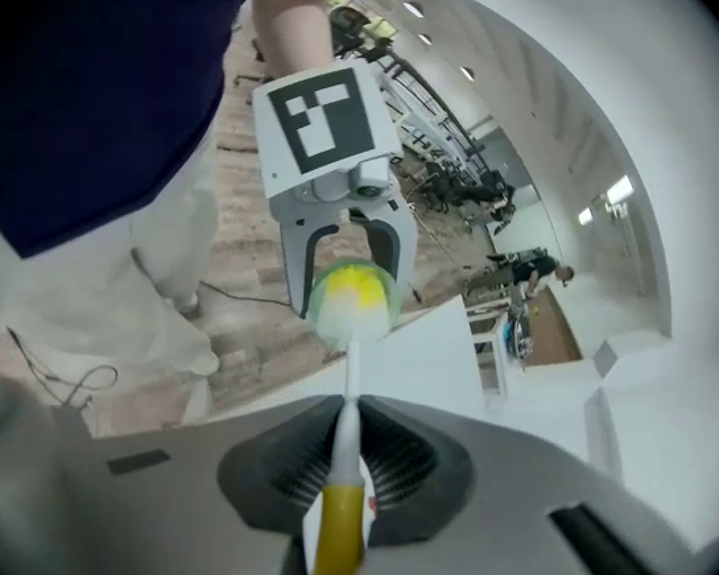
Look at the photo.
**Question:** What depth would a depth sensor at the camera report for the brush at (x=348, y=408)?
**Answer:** 0.3 feet

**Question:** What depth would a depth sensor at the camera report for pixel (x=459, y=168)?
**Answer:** 8.9 feet

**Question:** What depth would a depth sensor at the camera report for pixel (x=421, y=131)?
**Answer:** 6.1 feet

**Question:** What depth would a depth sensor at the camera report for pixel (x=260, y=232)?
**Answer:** 3.6 feet

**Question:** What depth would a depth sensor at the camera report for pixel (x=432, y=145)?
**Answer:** 10.9 feet

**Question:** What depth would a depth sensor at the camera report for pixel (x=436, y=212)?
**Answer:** 9.6 feet

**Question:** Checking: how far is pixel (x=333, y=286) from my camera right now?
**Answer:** 0.5 feet

